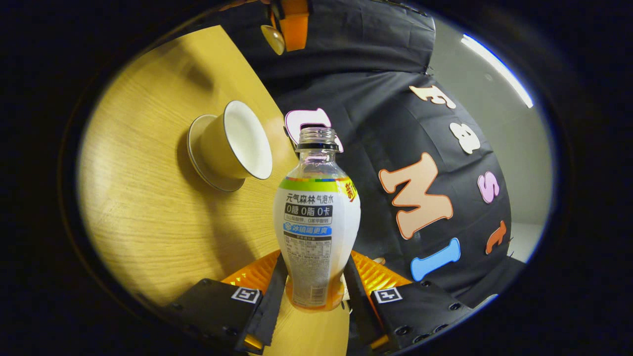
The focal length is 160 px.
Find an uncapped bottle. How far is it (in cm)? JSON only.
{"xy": [315, 222], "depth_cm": 8.8}
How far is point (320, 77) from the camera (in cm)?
80.2
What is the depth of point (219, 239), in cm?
13.5
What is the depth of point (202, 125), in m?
0.136
